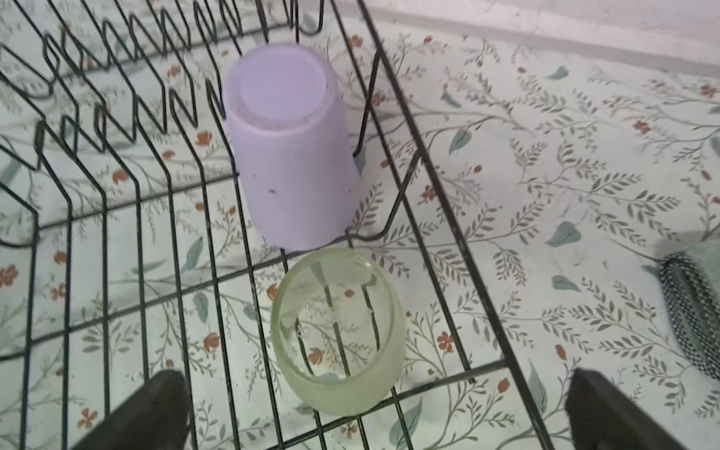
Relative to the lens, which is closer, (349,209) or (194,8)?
(349,209)

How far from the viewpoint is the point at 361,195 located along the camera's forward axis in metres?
0.365

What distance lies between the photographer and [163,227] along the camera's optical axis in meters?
0.356

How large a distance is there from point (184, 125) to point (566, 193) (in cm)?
35.8

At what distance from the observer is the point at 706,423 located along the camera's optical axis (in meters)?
0.299

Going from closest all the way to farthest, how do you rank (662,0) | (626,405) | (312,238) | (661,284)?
(626,405) → (312,238) → (661,284) → (662,0)

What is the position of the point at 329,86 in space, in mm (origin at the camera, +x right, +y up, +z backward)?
(-16, 70, -215)

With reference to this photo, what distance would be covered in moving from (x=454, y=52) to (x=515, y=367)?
12.55 inches

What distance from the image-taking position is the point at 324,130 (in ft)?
0.714

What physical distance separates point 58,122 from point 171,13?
156mm

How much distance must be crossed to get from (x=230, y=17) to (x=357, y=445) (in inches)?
15.61

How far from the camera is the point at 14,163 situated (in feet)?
1.257

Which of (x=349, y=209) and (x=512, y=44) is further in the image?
(x=512, y=44)

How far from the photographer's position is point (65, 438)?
0.310 meters

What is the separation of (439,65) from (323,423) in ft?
1.048

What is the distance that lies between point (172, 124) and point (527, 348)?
1.174 ft

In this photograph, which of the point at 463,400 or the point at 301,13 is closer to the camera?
the point at 463,400

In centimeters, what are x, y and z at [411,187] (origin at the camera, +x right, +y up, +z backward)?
(4.7, 3.4, -36.7)

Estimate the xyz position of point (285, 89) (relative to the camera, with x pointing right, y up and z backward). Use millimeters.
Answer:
(-39, 68, -214)

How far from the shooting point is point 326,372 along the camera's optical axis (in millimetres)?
318

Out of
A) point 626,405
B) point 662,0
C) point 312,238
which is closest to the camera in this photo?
point 626,405

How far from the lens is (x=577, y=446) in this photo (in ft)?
0.321

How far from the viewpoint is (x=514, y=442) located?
30.1 centimetres
